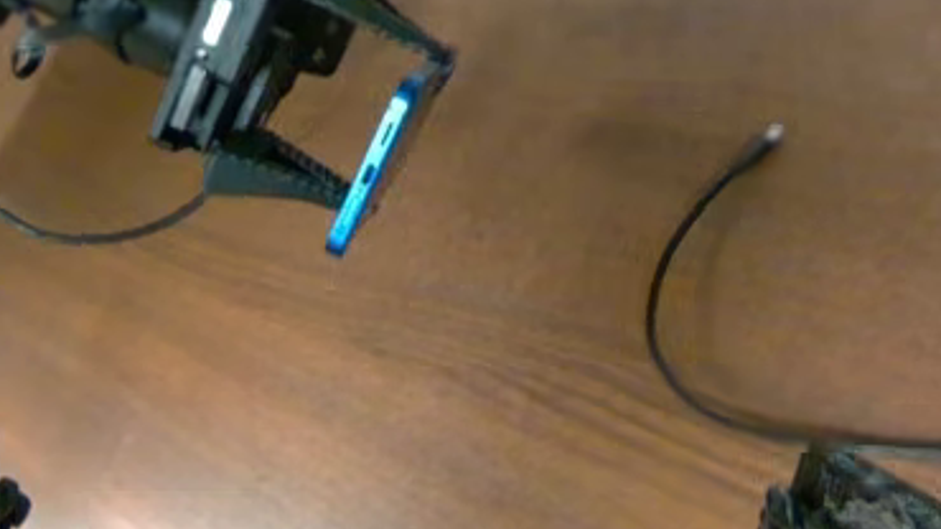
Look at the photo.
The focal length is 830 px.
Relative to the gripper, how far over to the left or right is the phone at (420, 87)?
right by 7 mm
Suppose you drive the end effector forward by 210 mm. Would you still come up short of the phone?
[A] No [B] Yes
B
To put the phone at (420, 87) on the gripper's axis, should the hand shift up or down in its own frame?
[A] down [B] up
A
